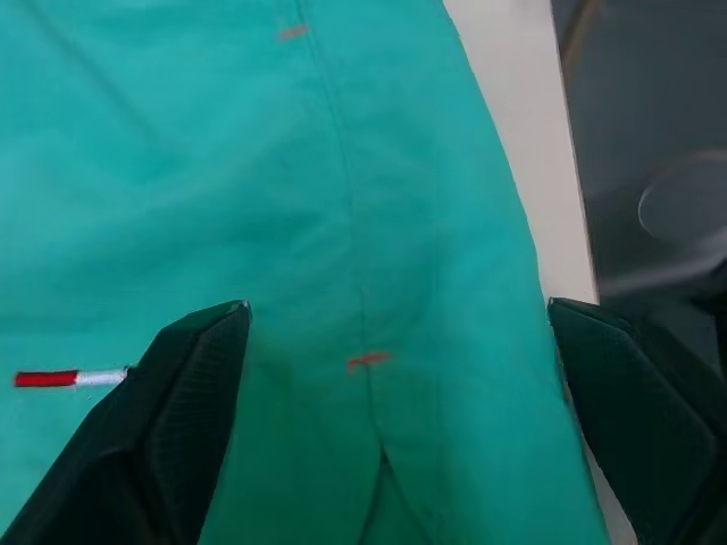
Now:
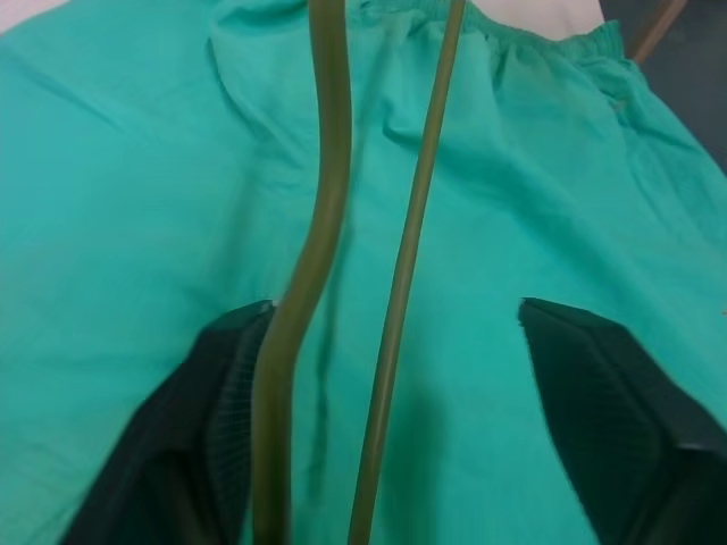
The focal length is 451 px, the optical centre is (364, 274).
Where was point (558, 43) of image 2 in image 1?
out of view
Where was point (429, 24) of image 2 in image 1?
out of view
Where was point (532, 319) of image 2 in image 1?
on the gripper
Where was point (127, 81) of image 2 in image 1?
out of view
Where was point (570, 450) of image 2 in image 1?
on the gripper
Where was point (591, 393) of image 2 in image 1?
on the gripper
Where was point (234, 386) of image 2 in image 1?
on the gripper
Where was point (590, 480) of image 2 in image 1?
on the gripper
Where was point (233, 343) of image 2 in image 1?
on the gripper
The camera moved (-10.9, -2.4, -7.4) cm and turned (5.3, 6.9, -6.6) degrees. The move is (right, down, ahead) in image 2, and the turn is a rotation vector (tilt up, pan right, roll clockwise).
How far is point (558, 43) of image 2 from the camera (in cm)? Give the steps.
Same point in image 1: out of view, so can't triangulate
Depth by eye ≈ 30.5 cm
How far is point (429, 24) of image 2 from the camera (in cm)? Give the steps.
Same point in image 1: out of view, so can't triangulate
Depth by eye ≈ 27.1 cm
